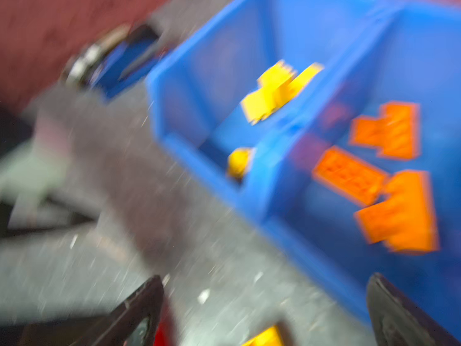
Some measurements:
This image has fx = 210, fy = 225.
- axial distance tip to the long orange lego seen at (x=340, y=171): 5.4 in
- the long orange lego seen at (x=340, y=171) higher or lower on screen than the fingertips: higher
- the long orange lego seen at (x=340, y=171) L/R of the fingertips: right
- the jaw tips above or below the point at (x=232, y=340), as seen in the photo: above
